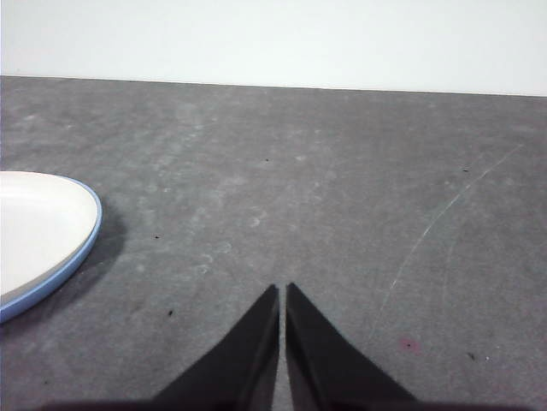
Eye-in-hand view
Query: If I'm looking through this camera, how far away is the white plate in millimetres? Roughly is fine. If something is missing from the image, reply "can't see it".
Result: 337 mm
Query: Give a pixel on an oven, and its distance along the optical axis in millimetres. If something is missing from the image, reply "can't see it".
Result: can't see it
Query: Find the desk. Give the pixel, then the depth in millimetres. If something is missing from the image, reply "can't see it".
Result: 342,189, 404 mm
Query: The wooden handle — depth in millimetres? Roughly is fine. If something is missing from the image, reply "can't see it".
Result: can't see it
